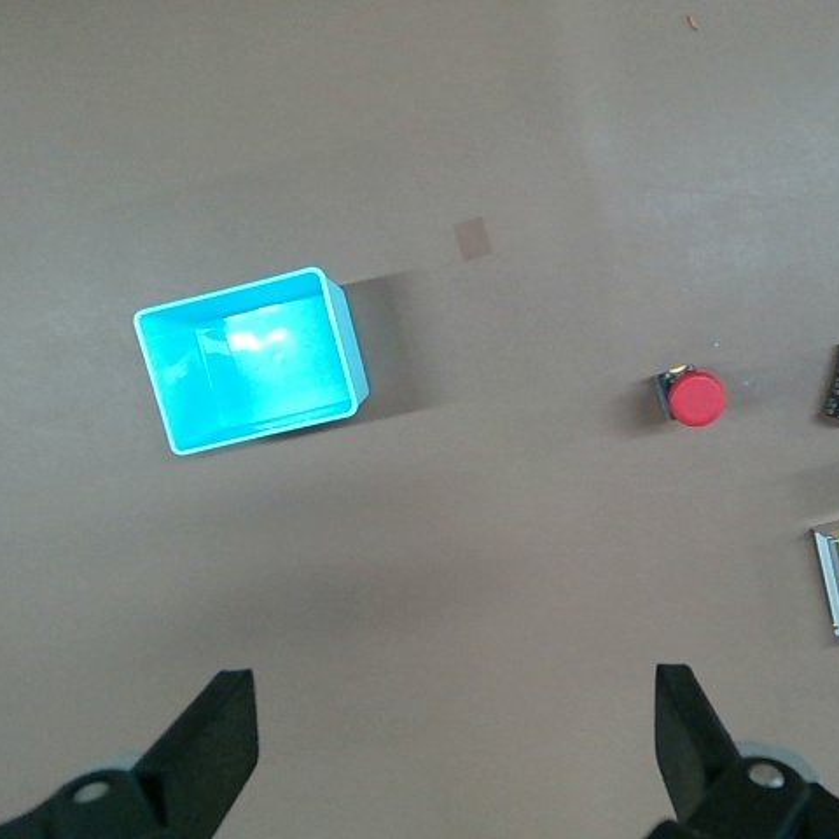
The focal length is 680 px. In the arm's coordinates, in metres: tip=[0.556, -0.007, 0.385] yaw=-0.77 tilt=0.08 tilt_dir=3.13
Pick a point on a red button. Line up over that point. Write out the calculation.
Red button: at (696, 397)
Where the gripper would land: (516, 435)
Offset right in the image ~ 0.127 m
Offset up in the image ~ 0.037 m
Image right, in the arm's axes = (cos(yaw), sin(yaw)) = (cos(-0.77), sin(-0.77)) = (0.718, -0.696)
Image up, in the arm's axes = (-sin(yaw), cos(yaw)) = (0.696, 0.718)
Move = offset right * image right + offset up * image up = 0.127 * (0.718, -0.696) + 0.037 * (0.696, 0.718) = (0.117, -0.062) m
New position = tip + move = (0.556, -0.007) + (0.117, -0.062) = (0.673, -0.069) m
Length of the move = sqrt(0.117**2 + (-0.062)**2) = 0.132 m
Lined up already (within 0.02 m)? 0.132 >= 0.02, so no
